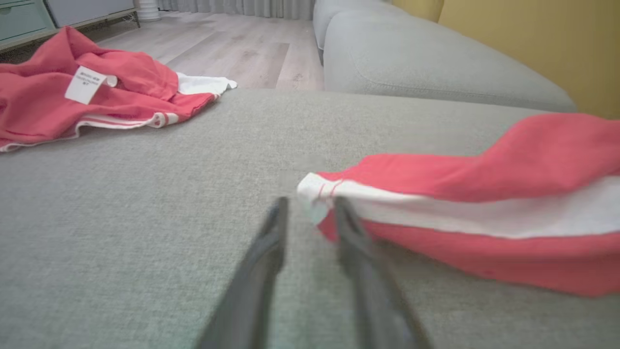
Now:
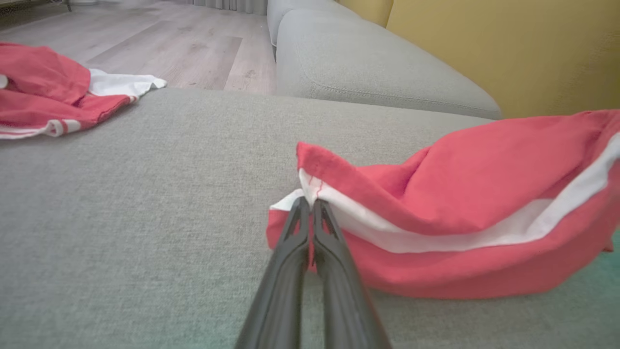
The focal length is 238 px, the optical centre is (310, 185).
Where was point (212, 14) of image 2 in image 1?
[261, 22]
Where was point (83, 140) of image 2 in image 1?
[180, 131]
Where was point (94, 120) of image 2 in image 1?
[188, 114]
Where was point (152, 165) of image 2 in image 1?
[243, 152]
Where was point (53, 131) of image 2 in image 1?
[157, 122]
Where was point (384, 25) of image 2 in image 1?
[436, 20]
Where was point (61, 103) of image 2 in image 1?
[159, 100]
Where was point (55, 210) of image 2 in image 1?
[169, 186]
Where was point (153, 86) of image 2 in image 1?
[228, 86]
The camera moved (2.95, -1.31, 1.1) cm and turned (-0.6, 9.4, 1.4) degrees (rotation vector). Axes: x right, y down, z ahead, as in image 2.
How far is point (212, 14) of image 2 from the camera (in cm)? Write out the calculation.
In image 1: (261, 22)
Lens distortion: small
With the camera's turn undone = (261, 22) rotated by (0.6, -9.4, -1.4) degrees = (214, 12)
Disparity in x = 214 - 212 = 2 px, too small to triangulate
Depth ≈ 252.4 cm
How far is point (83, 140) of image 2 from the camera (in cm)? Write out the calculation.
In image 1: (180, 131)
Lens distortion: too large to triangulate
Depth ≈ 18.6 cm
